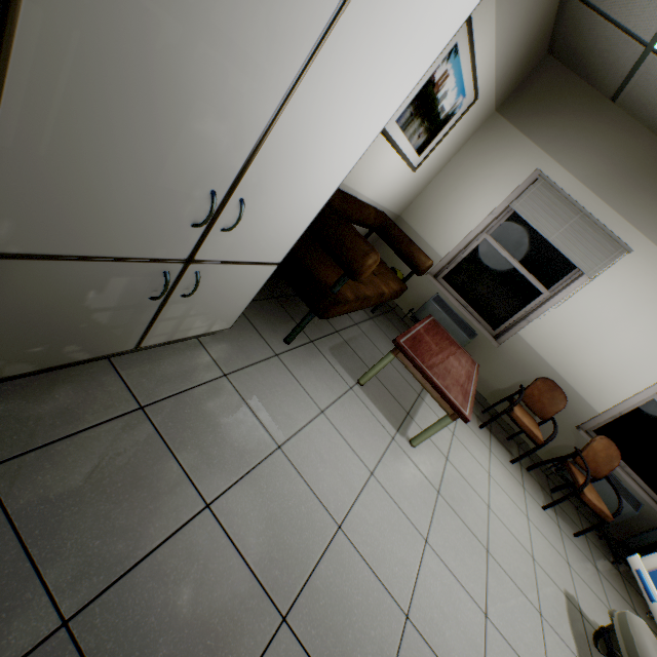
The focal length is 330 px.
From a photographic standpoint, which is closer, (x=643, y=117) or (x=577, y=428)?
(x=643, y=117)

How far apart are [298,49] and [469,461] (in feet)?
11.0

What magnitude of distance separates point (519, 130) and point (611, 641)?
486 cm

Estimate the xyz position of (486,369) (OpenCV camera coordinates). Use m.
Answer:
(2.16, 0.56, 4.50)

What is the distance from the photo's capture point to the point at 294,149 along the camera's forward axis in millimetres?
1154

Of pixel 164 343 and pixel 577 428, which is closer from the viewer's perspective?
pixel 164 343

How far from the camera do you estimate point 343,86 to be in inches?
42.5

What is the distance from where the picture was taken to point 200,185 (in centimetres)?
100

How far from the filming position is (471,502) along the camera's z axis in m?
2.67

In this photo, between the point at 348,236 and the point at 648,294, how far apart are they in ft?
12.4

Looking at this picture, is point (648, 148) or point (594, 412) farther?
point (594, 412)

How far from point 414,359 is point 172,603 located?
6.34 ft

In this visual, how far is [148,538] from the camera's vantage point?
113cm

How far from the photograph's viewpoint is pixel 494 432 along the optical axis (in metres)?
4.17

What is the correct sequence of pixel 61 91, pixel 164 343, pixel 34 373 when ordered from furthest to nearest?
pixel 164 343
pixel 34 373
pixel 61 91

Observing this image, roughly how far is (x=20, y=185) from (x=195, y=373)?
3.87 feet

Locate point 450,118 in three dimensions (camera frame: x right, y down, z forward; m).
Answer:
(1.23, -2.12, 3.32)

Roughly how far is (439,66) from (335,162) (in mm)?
1909

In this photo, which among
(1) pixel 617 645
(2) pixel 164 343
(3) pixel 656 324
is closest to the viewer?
(2) pixel 164 343

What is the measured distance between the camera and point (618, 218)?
3.65 meters

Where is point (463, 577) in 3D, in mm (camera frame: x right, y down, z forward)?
(827, 1526, 2014)

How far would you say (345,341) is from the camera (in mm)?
3160

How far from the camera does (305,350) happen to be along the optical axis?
2.58 metres
